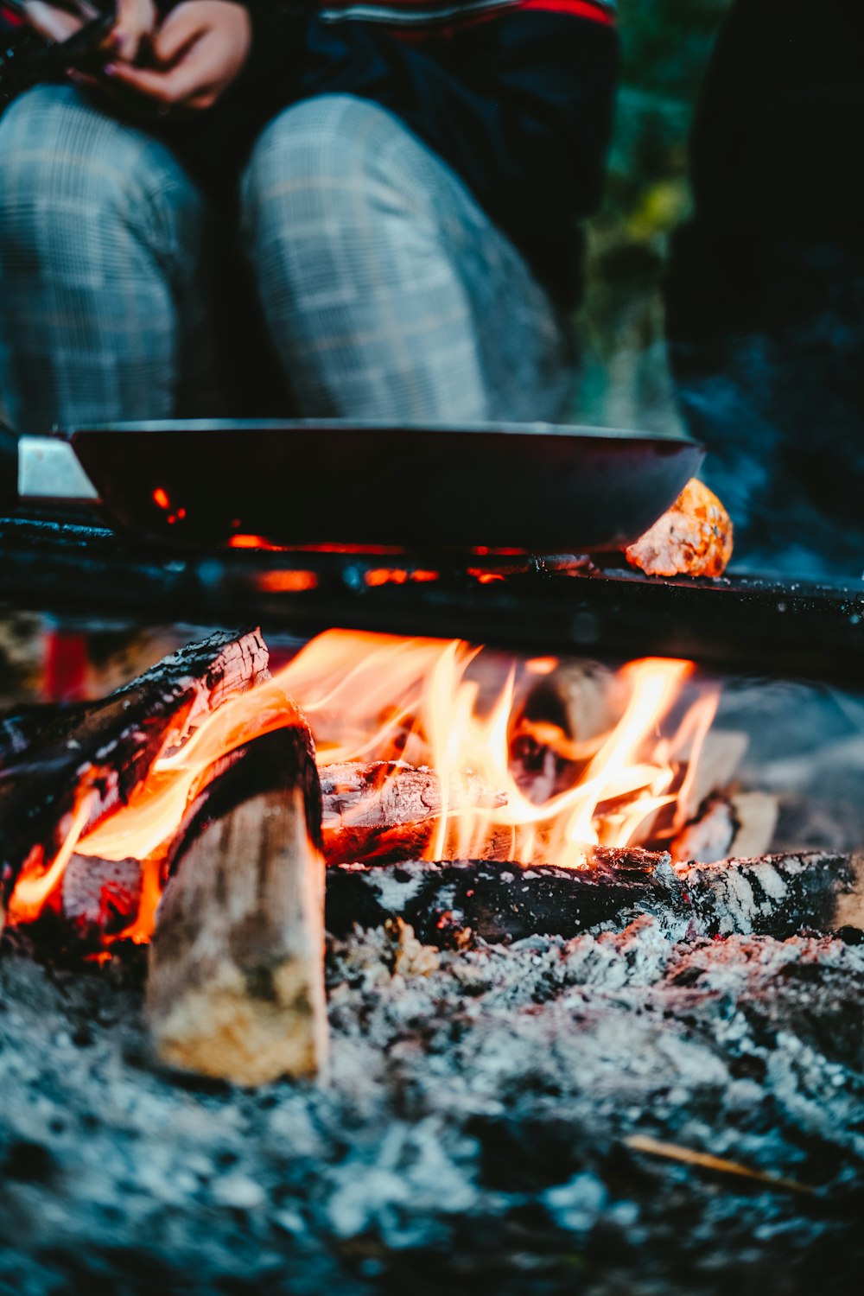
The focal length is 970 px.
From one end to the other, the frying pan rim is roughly 29.3 centimeters.
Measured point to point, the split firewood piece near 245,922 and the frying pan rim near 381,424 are 21.9 centimeters apart.
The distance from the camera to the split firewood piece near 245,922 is 38.1 centimeters.
